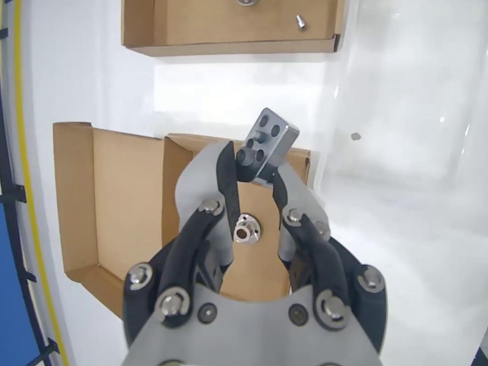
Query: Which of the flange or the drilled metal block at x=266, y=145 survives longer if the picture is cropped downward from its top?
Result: The flange
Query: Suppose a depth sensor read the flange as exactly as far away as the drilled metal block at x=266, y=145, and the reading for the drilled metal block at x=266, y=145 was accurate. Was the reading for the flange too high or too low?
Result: Too low
